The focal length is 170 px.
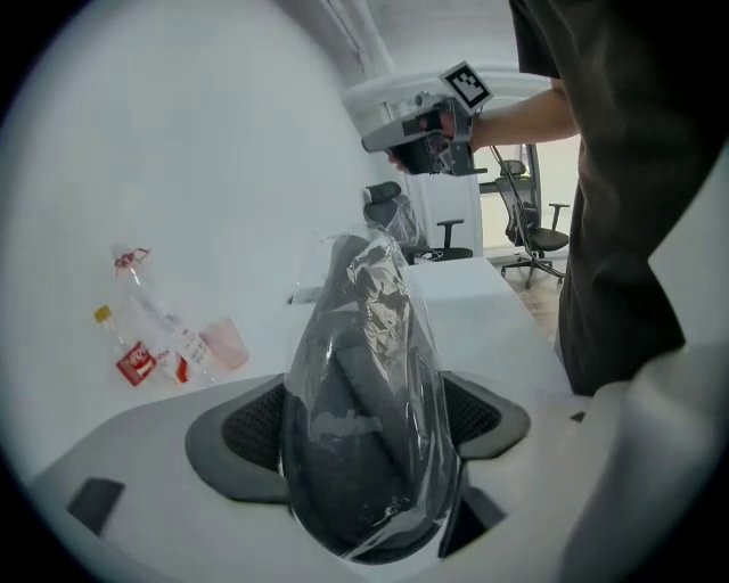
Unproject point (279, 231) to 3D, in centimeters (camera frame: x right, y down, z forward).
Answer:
(-27.9, -19.9, 51.4)

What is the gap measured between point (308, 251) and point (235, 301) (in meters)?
0.359

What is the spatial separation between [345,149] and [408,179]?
86.1 centimetres

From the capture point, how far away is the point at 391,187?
1471mm

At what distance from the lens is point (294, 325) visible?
413mm

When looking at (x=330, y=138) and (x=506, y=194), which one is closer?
(x=330, y=138)

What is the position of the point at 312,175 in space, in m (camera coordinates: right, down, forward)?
(-0.245, -0.551, 0.705)

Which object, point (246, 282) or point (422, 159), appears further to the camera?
point (246, 282)

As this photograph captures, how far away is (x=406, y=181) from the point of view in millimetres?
1690

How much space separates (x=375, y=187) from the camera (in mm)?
1429

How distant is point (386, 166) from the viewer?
1841 millimetres

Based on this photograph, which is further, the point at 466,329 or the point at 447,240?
the point at 447,240

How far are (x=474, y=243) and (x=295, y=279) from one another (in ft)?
7.163

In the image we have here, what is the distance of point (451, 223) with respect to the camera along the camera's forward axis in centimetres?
139.3

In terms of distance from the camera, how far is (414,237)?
1519mm

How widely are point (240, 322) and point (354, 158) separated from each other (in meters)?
1.570

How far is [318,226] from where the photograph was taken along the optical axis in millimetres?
733
